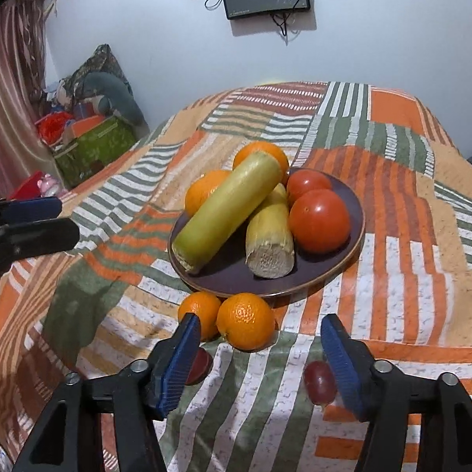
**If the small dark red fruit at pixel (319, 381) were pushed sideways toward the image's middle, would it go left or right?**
Left.

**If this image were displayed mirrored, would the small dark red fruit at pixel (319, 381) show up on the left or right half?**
Left.

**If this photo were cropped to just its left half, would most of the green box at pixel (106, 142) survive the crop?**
Yes.

